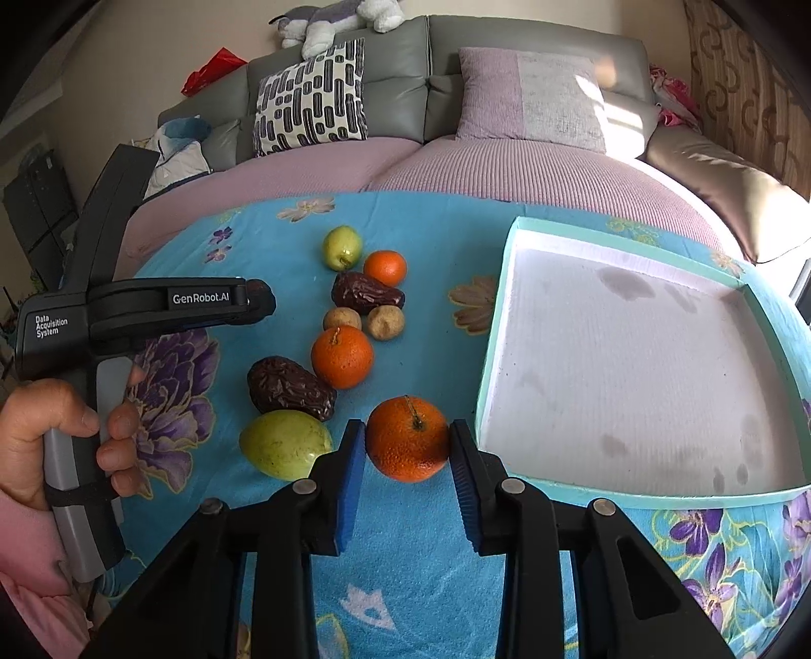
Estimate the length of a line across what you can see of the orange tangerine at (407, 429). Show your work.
Real span ~ 3.6 cm
Edges: (407, 395), (407, 482)
Span in pixels = 482 - 395 = 87 px
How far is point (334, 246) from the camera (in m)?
0.266
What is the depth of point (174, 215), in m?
0.628
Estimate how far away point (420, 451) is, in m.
0.113
